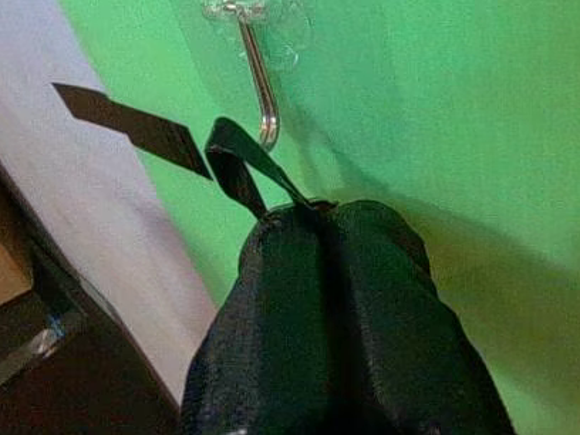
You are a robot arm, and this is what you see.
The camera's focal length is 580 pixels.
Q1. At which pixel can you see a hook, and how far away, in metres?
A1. (259, 91), 0.10 m

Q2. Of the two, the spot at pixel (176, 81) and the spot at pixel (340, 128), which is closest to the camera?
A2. The spot at pixel (340, 128), by the look of it.

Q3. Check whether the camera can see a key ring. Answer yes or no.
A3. No

